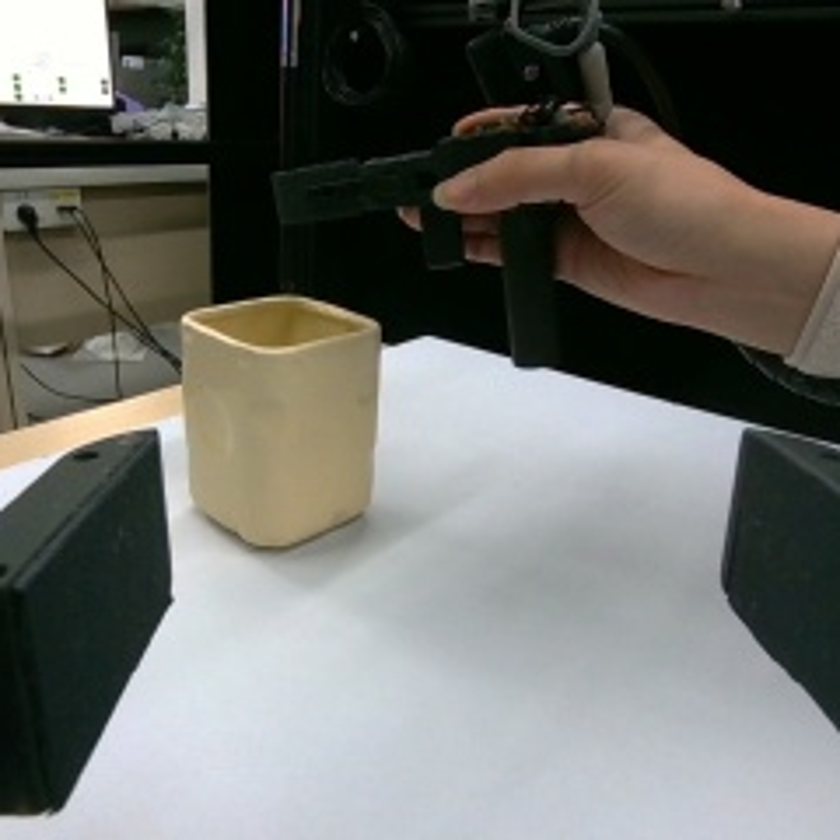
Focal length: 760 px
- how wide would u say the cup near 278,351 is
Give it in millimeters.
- ~95 mm
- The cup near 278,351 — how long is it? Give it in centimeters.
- ~13.9 cm
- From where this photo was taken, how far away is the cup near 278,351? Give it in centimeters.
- ~33.7 cm
